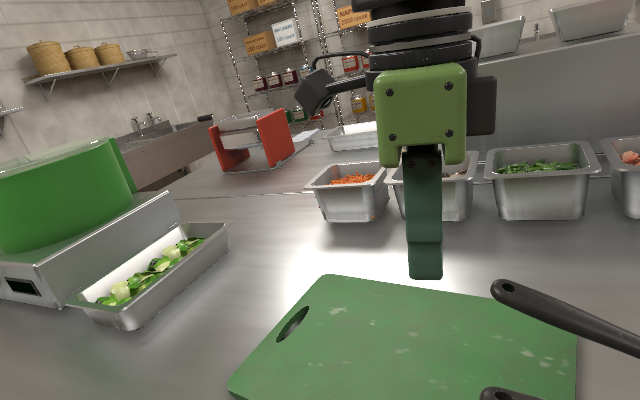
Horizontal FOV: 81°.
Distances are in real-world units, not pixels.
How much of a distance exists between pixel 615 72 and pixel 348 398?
83.4cm

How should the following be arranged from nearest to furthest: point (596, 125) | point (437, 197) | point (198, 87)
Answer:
point (437, 197) → point (596, 125) → point (198, 87)

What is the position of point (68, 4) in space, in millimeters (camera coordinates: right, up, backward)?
(-2087, 1622, -3103)

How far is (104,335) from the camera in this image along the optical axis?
26.78 inches

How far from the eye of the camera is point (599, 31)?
2.638ft

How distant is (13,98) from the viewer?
274.2 centimetres

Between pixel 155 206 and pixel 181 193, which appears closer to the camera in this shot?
pixel 155 206

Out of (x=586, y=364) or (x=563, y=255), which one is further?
(x=563, y=255)

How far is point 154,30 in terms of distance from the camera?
3830 mm

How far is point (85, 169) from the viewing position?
87.1 centimetres

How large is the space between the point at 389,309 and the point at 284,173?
0.88 meters

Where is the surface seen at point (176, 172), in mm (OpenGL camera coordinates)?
(-1538, 295, -4008)

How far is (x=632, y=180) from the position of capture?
1.931 feet

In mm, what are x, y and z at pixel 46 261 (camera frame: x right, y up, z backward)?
(-570, -128, -779)

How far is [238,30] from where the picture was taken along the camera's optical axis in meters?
4.33

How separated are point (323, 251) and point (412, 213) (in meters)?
0.54

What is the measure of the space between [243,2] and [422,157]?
4146mm

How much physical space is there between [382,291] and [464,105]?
43.7 cm

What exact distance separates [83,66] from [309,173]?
8.743 feet

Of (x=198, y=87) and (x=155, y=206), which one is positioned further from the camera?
(x=198, y=87)

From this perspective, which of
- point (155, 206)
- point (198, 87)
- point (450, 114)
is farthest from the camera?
point (198, 87)

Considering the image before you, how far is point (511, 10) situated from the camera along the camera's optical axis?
125.19 inches

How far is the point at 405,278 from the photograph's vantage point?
62.1 centimetres
